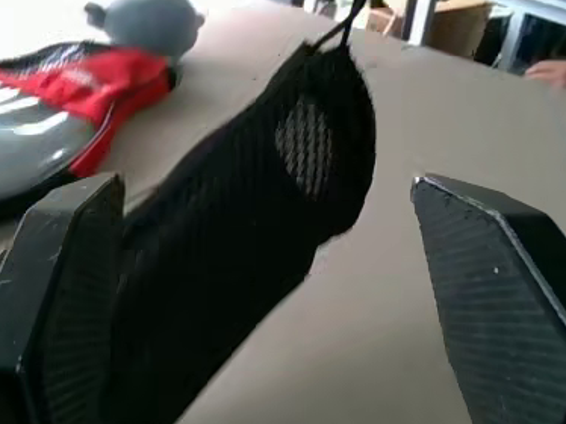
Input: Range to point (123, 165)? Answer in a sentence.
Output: The depth is 36.4 centimetres.
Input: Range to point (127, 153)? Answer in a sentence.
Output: The depth is 37.6 centimetres.
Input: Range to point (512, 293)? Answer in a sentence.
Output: The depth is 7.5 centimetres.
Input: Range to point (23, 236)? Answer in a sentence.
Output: The depth is 7.2 centimetres.
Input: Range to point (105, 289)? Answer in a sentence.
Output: The depth is 8.2 centimetres.
